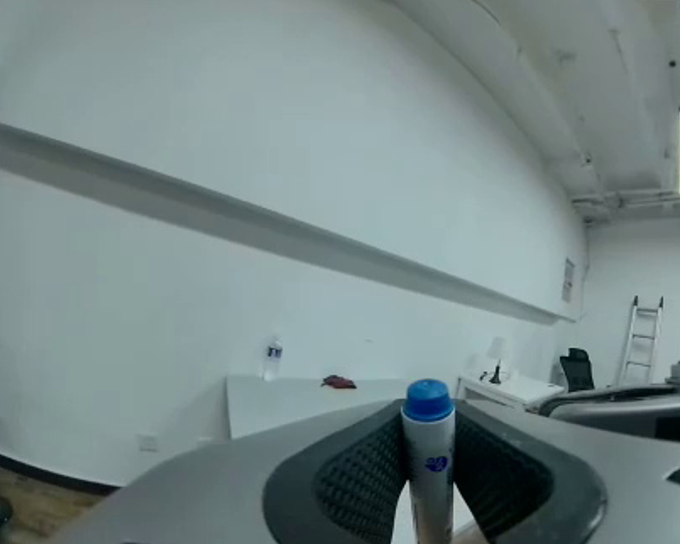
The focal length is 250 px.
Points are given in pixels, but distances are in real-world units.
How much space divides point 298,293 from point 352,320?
0.29 m

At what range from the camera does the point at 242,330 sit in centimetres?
103.8

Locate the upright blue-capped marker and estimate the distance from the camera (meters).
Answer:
(430, 511), 0.084 meters

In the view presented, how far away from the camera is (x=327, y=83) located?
97.4cm

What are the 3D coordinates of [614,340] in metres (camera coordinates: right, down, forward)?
(3.152, 0.835, 1.815)

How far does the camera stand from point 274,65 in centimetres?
88.7

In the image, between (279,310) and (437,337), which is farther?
(437,337)

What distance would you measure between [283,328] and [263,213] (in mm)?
468

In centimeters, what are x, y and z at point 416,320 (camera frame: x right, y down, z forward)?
(41.5, 26.9, 134.8)

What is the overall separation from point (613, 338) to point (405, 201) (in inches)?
123.95

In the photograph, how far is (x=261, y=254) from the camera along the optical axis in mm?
1046

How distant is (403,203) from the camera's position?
114.4cm

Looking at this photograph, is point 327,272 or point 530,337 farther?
point 530,337

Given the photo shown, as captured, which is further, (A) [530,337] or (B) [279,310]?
(A) [530,337]

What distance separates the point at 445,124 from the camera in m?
1.24

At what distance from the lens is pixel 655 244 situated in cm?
151.0

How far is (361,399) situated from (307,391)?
0.22 m

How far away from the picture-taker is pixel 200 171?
32.52 inches
